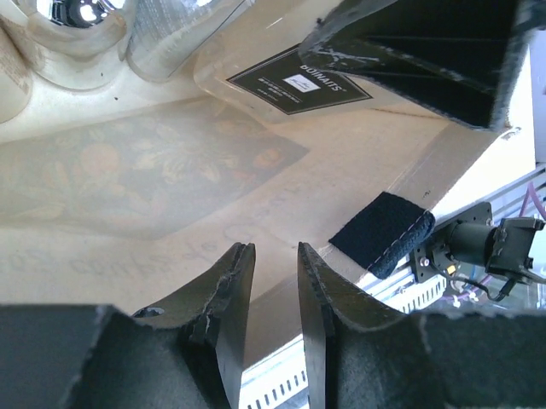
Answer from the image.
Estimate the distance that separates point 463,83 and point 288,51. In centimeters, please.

roughly 10.9 cm

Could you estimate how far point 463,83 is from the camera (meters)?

roughly 0.107 m

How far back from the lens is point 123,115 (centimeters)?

roughly 28.5 cm

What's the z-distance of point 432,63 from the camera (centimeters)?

roughly 10.3 cm

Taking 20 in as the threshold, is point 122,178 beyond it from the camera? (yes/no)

no

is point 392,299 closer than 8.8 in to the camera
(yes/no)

no

